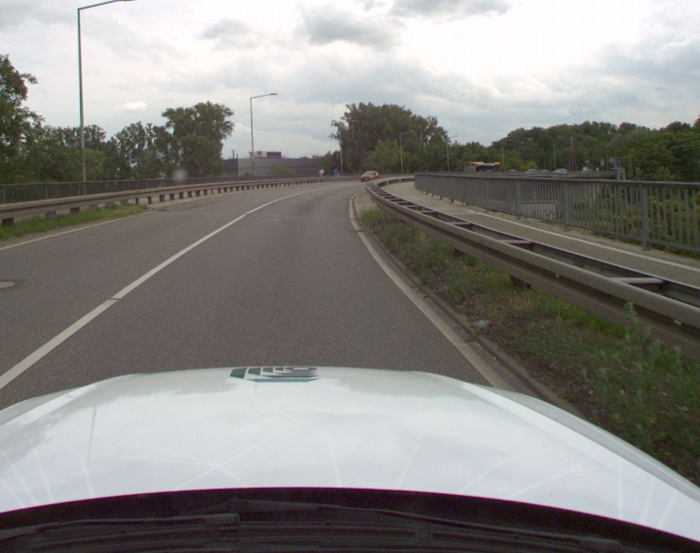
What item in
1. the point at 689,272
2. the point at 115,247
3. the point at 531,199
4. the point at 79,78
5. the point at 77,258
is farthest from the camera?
the point at 79,78

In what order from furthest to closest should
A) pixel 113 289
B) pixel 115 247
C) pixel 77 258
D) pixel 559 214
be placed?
pixel 559 214
pixel 115 247
pixel 77 258
pixel 113 289

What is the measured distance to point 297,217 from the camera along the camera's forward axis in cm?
1660

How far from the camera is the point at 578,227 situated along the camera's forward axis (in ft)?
34.5

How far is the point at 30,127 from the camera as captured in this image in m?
18.7

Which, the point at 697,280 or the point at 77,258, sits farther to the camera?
the point at 77,258

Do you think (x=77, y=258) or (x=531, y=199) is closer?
(x=77, y=258)

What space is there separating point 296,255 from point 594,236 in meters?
5.31

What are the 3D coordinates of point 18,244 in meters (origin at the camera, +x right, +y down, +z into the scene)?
(-6.91, -0.57, 10.17)

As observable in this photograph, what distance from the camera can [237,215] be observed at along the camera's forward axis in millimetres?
17323

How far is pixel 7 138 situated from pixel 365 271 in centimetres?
1887

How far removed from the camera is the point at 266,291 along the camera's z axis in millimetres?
7008

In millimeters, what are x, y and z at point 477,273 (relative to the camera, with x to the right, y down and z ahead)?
(1472, -78, 6807)

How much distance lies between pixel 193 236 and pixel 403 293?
6511 millimetres

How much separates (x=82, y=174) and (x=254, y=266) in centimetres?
1826

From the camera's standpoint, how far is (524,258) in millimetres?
5986

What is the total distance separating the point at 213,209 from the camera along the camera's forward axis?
19.1m

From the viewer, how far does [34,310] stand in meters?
5.59

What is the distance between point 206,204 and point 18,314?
16.8 meters

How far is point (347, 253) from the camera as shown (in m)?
10.1

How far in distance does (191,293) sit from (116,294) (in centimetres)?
92

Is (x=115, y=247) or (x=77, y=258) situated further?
(x=115, y=247)

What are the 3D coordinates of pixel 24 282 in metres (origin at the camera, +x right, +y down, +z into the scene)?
(-4.54, 0.13, 6.93)
